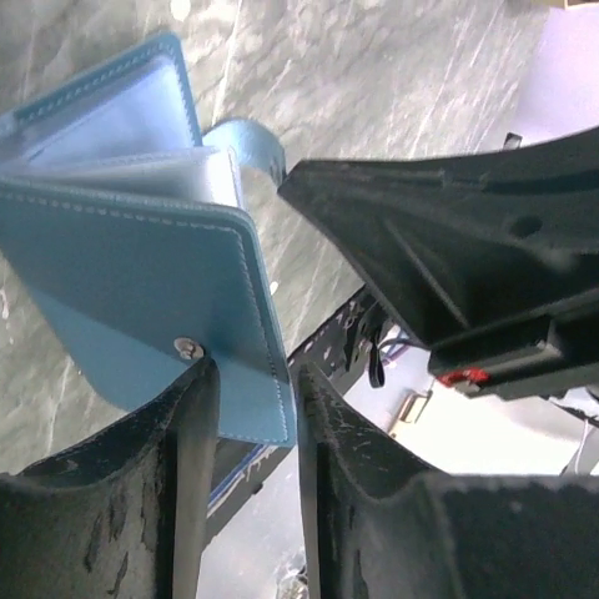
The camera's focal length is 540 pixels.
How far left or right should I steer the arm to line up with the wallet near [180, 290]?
left by 0.7 inches
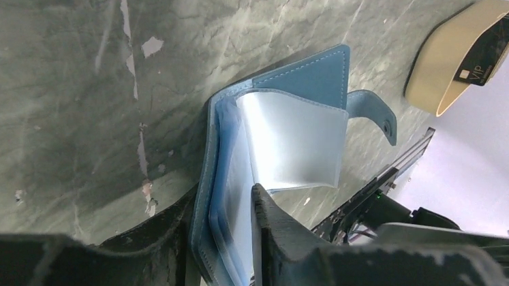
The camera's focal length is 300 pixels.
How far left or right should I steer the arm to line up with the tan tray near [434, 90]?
right by 8.5 inches
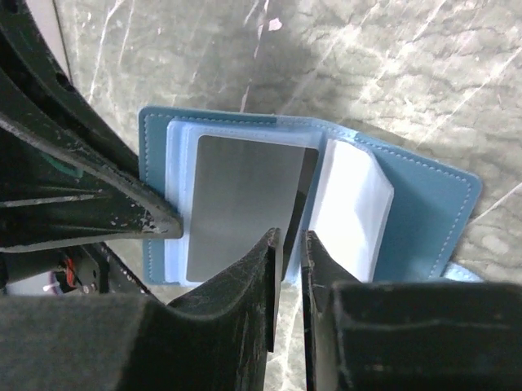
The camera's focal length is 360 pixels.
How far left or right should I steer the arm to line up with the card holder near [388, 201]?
right by 1.6 inches
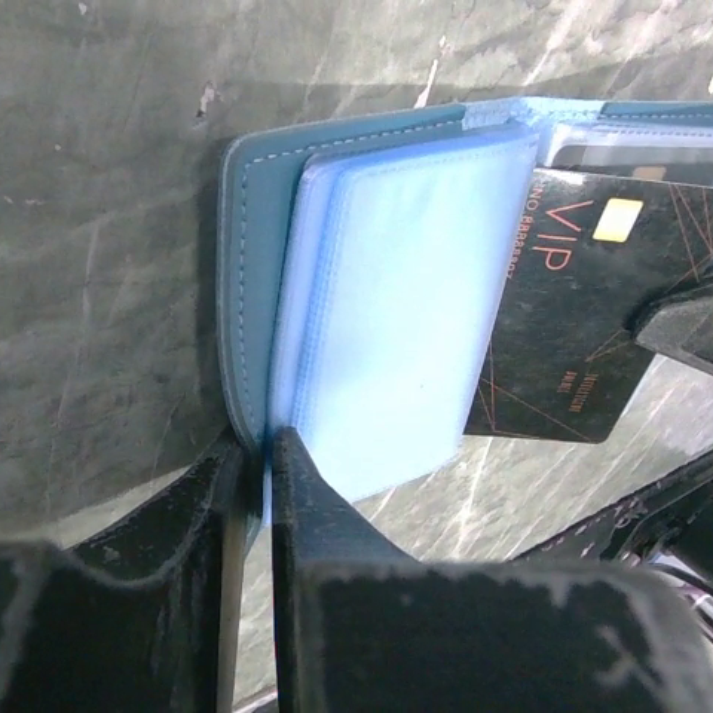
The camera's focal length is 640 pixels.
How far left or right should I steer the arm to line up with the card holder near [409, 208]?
right by 1.1 inches
